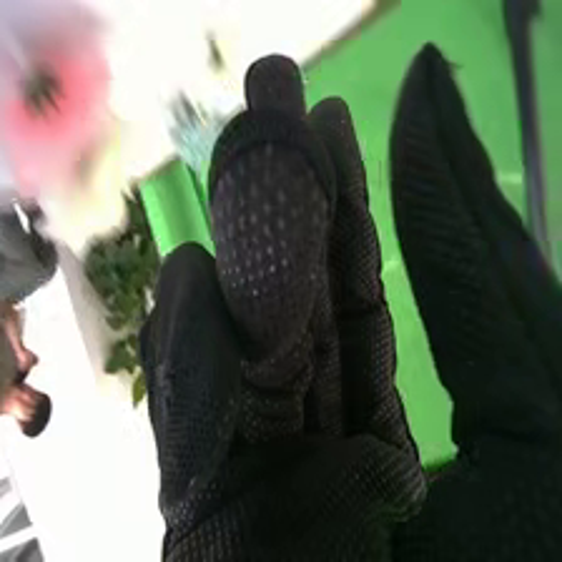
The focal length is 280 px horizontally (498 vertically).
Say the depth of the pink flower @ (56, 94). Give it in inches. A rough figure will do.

5 inches

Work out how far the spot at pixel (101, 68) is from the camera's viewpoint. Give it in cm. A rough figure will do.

13 centimetres

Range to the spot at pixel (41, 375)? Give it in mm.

2406 millimetres

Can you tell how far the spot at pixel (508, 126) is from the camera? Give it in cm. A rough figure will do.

115 centimetres

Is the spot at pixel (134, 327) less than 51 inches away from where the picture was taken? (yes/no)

No

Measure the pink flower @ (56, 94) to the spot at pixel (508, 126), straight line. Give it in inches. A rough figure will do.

58 inches

